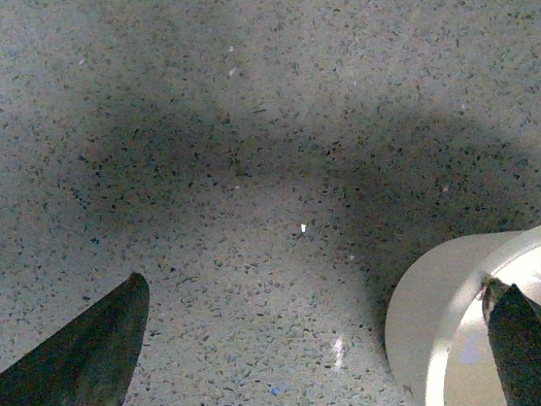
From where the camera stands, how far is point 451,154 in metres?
0.19

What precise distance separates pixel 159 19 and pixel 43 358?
18.1cm

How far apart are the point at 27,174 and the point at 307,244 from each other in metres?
0.14

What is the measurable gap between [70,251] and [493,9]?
0.765ft

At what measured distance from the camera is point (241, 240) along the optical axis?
0.634 ft

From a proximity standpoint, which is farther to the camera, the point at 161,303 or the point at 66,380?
the point at 161,303

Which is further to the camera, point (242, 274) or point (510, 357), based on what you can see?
point (242, 274)

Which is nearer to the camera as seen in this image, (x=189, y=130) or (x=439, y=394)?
(x=439, y=394)

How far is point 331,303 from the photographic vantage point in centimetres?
18.8

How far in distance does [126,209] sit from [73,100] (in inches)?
2.40

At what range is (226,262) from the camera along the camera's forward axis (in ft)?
0.63

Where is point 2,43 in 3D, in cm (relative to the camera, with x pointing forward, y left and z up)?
(21.1, 13.8, 8.2)

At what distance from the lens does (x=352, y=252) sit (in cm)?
19.0

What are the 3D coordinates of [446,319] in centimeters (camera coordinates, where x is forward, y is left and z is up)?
(10.6, -4.6, -3.0)

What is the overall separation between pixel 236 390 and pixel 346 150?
121 mm

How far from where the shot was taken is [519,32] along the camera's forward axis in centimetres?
19.2

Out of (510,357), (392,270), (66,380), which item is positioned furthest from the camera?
(392,270)

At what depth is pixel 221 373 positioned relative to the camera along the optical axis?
0.19 meters

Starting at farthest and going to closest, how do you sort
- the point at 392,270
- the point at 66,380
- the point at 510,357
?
the point at 392,270 → the point at 510,357 → the point at 66,380

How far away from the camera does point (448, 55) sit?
7.59 inches

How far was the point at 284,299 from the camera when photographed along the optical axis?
0.622 ft

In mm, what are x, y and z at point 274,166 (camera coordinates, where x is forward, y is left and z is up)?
(195, -2, 17)

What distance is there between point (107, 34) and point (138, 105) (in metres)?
0.04
